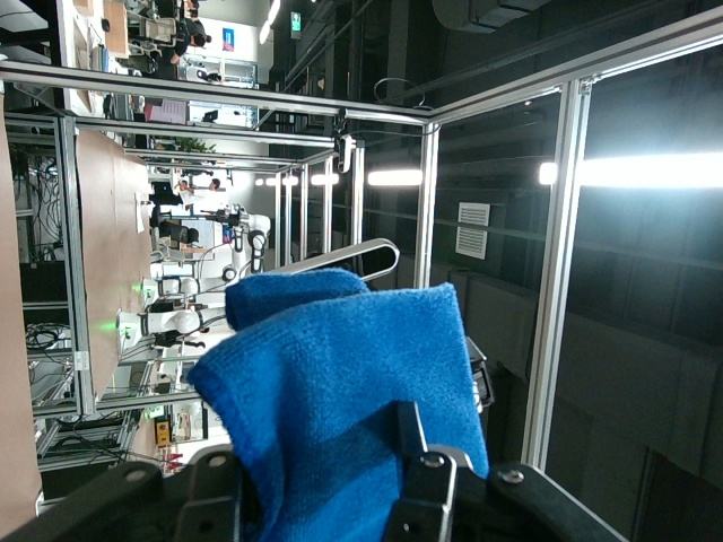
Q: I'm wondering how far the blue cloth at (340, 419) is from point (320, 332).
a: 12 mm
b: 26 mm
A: b: 26 mm
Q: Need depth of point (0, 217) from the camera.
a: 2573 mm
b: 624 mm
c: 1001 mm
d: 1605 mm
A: c: 1001 mm
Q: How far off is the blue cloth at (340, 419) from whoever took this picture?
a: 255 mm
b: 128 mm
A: b: 128 mm
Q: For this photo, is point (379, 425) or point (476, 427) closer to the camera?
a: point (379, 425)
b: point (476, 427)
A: a: point (379, 425)
